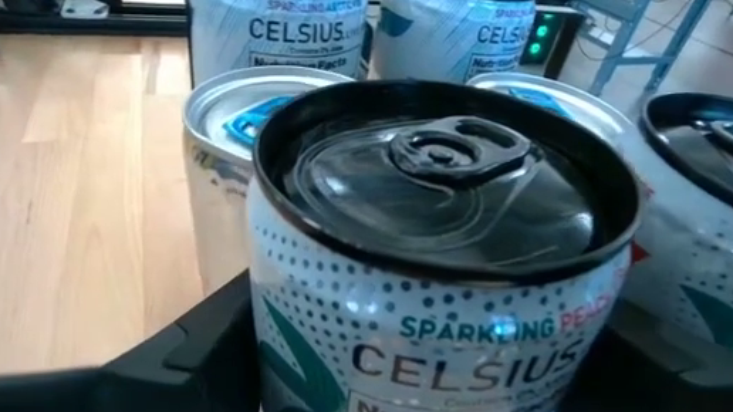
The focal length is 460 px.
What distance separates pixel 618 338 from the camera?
0.072 m

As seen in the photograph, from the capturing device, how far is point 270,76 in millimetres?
129

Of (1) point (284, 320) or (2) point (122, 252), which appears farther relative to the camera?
(2) point (122, 252)

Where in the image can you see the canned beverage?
(443, 311)

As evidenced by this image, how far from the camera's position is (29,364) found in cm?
23.2

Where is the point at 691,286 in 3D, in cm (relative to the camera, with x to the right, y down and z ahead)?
(6.1, 1.5, 8.9)

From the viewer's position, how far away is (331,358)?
0.064 metres

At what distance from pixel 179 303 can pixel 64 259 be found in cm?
8.4

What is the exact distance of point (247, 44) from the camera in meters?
0.134

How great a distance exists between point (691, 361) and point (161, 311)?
0.269 metres

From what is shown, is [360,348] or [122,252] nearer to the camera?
[360,348]

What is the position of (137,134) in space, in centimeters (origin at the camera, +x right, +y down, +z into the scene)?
(-20.9, -6.5, 41.2)

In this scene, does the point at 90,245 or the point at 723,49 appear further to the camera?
the point at 723,49

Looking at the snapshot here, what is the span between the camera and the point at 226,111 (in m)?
0.115

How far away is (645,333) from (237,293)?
0.070 meters

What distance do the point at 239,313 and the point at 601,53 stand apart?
3767mm

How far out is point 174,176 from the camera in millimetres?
373

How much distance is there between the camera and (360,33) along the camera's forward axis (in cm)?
15.0
